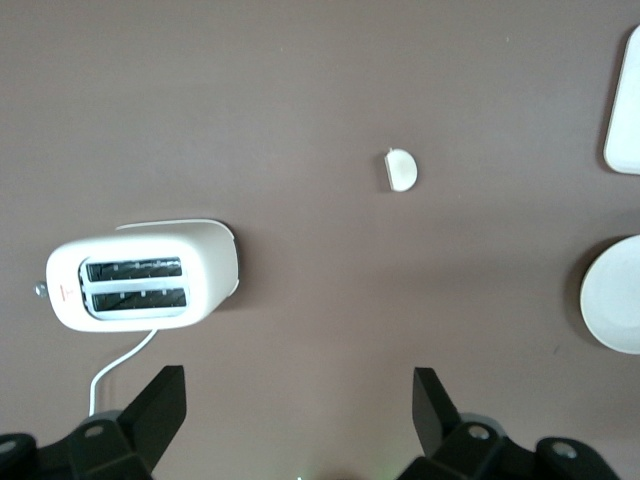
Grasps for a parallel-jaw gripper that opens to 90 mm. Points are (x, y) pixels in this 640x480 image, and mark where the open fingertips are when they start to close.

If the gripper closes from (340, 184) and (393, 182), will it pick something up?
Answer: No

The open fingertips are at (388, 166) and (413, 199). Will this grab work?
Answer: No

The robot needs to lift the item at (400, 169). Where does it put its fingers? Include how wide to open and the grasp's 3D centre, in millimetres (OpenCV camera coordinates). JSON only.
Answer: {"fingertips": [[380, 174], [419, 165]], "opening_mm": 62, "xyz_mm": [122, -118, 614]}

